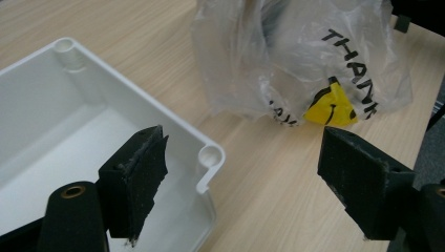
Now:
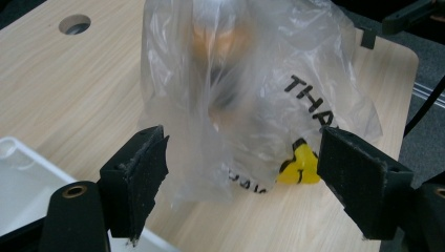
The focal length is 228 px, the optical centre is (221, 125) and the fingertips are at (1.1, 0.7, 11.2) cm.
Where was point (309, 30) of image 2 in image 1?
out of view
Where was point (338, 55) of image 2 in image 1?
[377, 14]
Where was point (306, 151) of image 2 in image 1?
[339, 91]
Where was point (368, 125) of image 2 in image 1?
[399, 90]
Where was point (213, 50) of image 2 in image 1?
out of view
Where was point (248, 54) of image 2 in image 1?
out of view
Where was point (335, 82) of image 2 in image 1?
[370, 43]
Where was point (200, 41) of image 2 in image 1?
out of view
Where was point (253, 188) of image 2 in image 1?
[285, 117]
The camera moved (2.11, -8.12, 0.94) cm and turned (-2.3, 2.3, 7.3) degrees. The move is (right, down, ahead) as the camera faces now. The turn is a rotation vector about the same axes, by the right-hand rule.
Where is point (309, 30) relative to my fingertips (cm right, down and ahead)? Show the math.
In image 1: out of view, so can't triangulate
Depth by eye ≈ 25.7 cm
Right of the camera = (x − centre x) × depth ÷ focal length = (309 − 221) × 25.7 ÷ 228 = 9.9 cm
Down from the camera = (y − centre y) × depth ÷ focal length = (30 − 125) × 25.7 ÷ 228 = -10.7 cm
Offset = (right, down, depth) − fingertips = (9.9, -10.7, 25.7) − (1.1, 0.7, 11.2) = (8.8, -11.4, 14.5) cm
Between the fingers? no
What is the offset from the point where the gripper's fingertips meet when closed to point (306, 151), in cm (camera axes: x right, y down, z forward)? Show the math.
In image 1: (339, 91)
Lens distortion: small
Corrected for the turn = (339, 91) rotated by (2.3, -2.3, -7.3) degrees = (323, 68)
Parallax in y = 68 − 151 = -83 px
Pixels from centre = 68 − 125 = -57 px
Depth = (focal length × move down − pixels from centre × move ahead) ÷ parallax = (228 × (-8.12) − (-57) × 0.94) ÷ (-83) = (-1851.36 − (-53.58)) ÷ (-83) = -1797.78 ÷ (-83) = 21.7 cm
Right of the camera = (x − centre x) × depth ÷ focal length = (306 − 221) × 21.7 ÷ 228 = 8.1 cm
Down from the camera = (y − centre y) × depth ÷ focal length = (151 − 125) × 21.7 ÷ 228 = 2.5 cm
Offset = (right, down, depth) − fingertips = (8.1, 2.5, 21.7) − (1.1, 0.7, 11.2) = (7.0, 1.8, 10.5) cm
Between the fingers? no
